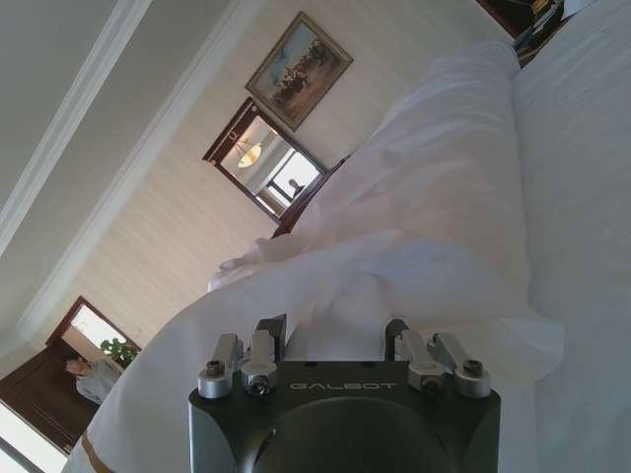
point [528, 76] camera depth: 4.1 ft
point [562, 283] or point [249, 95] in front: Point [562, 283]
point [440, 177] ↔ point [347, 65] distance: 10.2 ft
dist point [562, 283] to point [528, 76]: 3.7 ft
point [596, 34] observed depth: 3.1 ft
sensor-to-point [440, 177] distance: 1.7 ft
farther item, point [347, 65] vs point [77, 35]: Point [347, 65]
